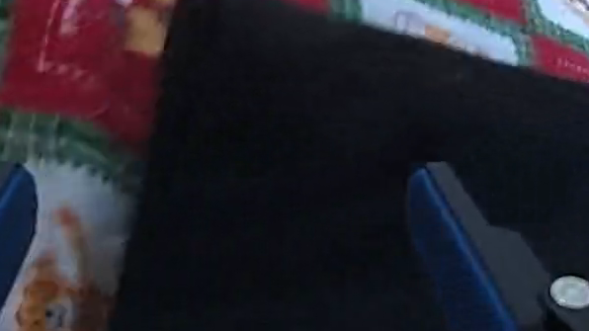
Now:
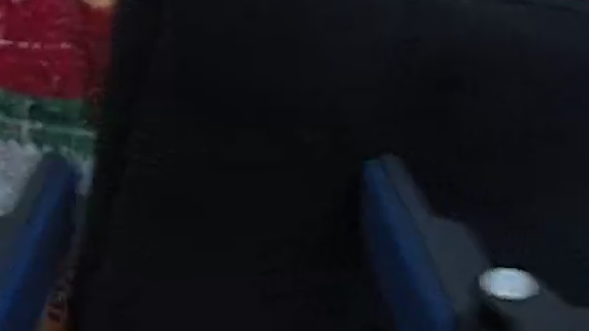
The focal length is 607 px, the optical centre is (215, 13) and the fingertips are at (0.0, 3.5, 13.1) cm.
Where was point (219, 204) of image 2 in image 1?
[238, 240]
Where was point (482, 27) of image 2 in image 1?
[473, 110]
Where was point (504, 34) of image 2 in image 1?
[491, 117]
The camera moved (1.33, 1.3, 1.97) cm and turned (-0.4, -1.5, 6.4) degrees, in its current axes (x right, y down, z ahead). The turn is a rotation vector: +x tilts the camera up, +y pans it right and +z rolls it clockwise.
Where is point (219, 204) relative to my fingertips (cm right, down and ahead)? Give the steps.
Match in image 1: (238, 240)
Lens distortion: small
Corrected for the turn = (238, 240) rotated by (0.4, 1.5, -6.4) degrees = (279, 231)
Parallax in x = 279 - 219 = 60 px
Pixels from centre = 279 - 215 = 64 px
Depth = (focal length * move right - pixels from centre * move ahead) / parallax = (607 * 1.33 - 64 * 1.97) / 60 = (807.31 - 126.08) / 60 = 681.23 / 60 = 11.4 cm
Right of the camera = (x - centre x) * depth / focal length = (219 - 215) * 11.4 / 607 = 0.1 cm
Down from the camera = (y - centre y) * depth / focal length = (204 - 13) * 11.4 / 607 = 3.6 cm
Offset = (right, down, depth) - fingertips = (0.1, 3.6, 11.4) - (0.0, 3.5, 13.1) = (0.1, 0.1, -1.7) cm
Between the fingers? yes
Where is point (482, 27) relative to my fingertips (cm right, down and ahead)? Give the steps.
Match in image 1: (473, 110)
Lens distortion: too large to triangulate
Estimated depth: about 13.7 cm
Right of the camera: about 6.5 cm
Down from the camera: about 0.3 cm
Offset = (right, down, depth) - fingertips = (6.5, 0.3, 13.7) - (0.0, 3.5, 13.1) = (6.5, -3.2, 0.6) cm
Between the fingers? no
